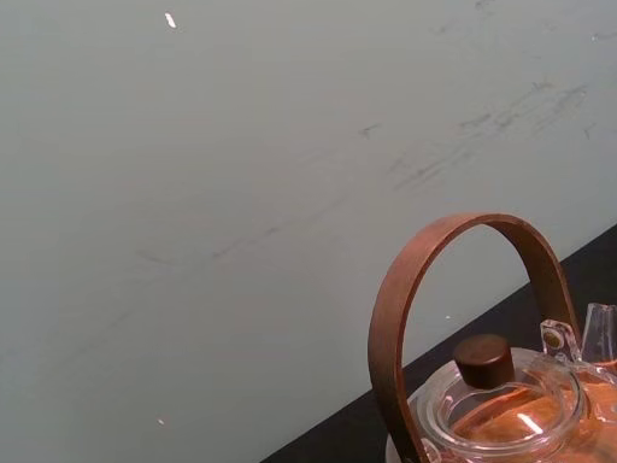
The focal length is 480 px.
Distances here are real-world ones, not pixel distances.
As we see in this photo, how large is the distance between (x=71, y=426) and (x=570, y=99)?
550 mm

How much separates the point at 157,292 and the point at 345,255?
163 millimetres

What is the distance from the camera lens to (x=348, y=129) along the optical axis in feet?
1.351

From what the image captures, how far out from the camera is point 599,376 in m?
0.215

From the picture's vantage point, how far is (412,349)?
1.495ft

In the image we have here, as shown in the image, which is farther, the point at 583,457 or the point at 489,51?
the point at 489,51

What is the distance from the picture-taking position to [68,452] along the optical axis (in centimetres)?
38.3

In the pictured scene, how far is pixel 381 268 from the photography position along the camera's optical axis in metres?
0.441

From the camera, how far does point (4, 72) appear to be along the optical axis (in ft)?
1.090

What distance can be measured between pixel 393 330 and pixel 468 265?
29.2cm

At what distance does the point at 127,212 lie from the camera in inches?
14.53

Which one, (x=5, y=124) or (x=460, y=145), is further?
(x=460, y=145)

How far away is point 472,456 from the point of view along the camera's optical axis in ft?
0.668

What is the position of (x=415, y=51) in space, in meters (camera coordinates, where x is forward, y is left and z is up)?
(0.421, -0.093, 0.158)

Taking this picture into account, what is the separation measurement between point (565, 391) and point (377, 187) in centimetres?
25.3

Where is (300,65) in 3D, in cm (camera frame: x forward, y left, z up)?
(39.0, 0.7, 13.5)
